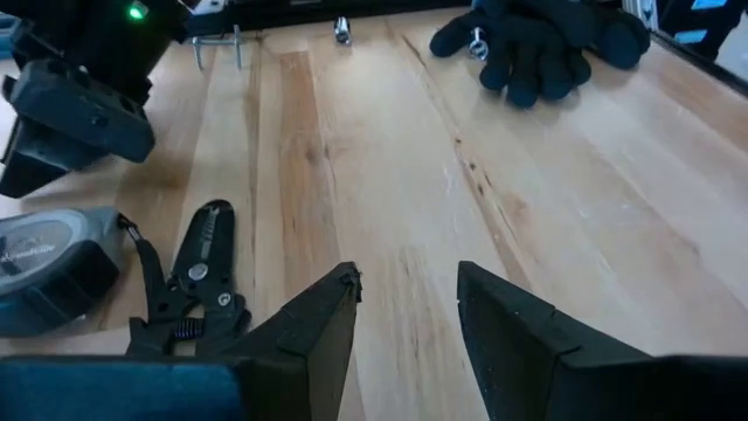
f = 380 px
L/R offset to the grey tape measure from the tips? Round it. Left by 15 cm.
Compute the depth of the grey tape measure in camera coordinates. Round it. 16 cm.
